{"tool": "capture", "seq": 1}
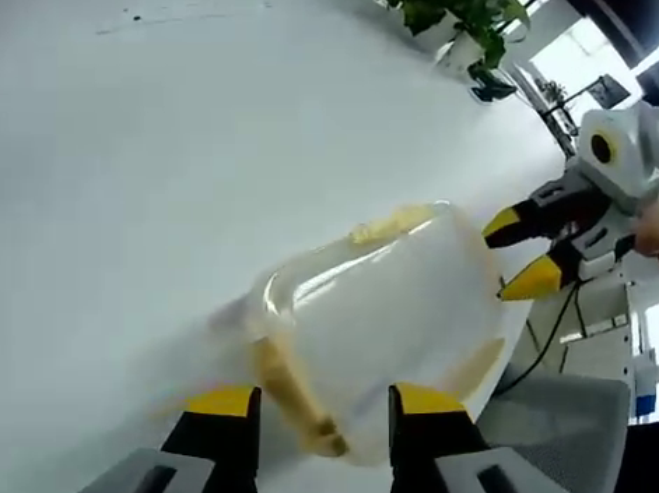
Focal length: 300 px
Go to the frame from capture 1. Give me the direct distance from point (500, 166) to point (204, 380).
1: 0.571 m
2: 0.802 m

1

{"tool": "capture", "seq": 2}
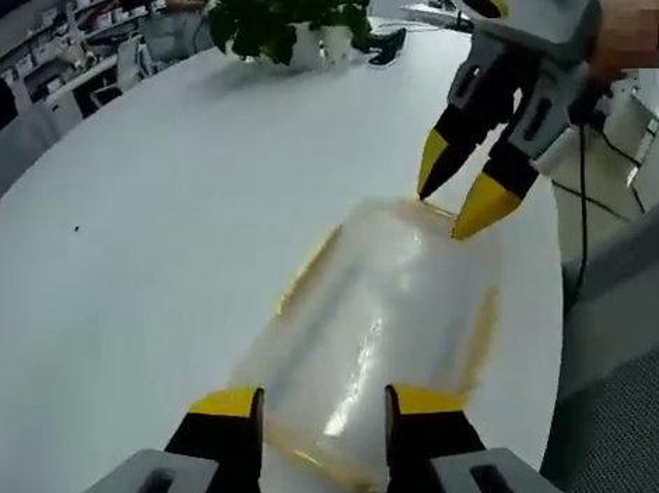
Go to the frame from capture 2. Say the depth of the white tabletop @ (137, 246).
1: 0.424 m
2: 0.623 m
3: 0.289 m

3

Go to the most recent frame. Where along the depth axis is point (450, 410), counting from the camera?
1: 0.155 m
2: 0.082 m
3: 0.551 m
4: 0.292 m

2

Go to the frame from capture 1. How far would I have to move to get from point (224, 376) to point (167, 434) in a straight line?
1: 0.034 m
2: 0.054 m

2

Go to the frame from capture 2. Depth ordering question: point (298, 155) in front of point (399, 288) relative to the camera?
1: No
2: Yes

1

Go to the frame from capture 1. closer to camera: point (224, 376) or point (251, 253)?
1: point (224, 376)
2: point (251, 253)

1

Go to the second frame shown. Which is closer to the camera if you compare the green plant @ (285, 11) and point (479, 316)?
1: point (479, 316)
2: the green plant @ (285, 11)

1

